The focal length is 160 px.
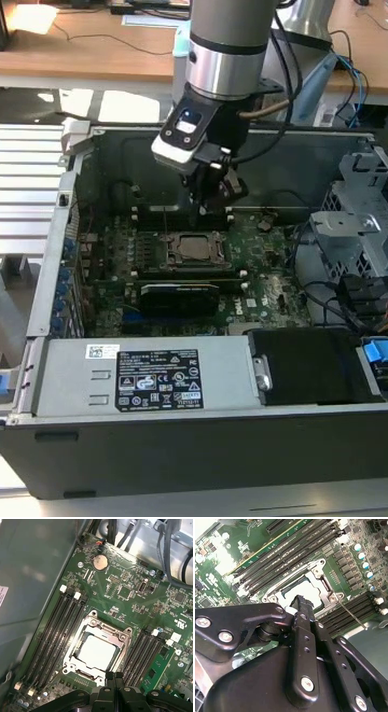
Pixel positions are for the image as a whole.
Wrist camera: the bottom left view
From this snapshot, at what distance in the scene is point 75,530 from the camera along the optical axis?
0.20 metres

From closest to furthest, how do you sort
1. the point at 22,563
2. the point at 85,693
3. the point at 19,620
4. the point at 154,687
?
the point at 85,693
the point at 22,563
the point at 19,620
the point at 154,687

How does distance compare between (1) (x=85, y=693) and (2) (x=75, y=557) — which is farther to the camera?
(2) (x=75, y=557)

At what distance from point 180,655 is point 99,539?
19.7 cm

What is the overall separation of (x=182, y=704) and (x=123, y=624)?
0.463ft

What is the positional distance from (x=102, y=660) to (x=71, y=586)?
0.368ft

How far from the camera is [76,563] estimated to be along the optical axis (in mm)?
223

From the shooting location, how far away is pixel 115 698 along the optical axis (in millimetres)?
109

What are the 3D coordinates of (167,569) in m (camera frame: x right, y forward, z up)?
(0.085, 0.186, 0.055)

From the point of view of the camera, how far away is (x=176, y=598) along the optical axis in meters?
0.22

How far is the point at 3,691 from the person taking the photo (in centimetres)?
22.5

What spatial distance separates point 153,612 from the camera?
0.735 feet

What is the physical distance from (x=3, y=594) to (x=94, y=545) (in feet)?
0.47

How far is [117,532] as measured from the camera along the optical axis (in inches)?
9.18

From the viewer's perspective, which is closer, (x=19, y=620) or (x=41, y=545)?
(x=41, y=545)

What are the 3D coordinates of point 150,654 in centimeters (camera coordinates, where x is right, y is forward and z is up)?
(7.8, 22.5, -5.6)

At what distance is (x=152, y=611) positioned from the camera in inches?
8.82
